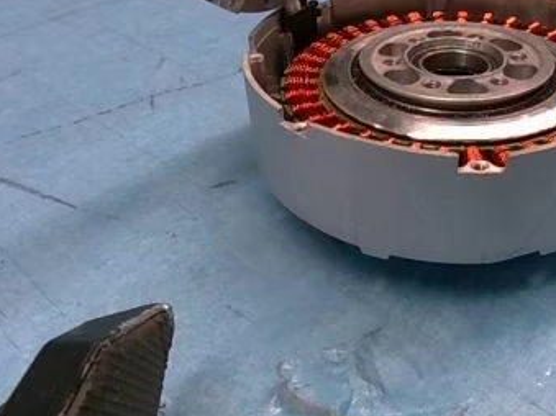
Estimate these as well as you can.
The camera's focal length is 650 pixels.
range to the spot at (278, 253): 14.4 centimetres
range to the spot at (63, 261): 15.0 centimetres
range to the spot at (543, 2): 16.6 centimetres
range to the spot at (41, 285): 14.4 centimetres
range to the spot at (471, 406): 10.7 centimetres
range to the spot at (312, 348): 12.1 centimetres
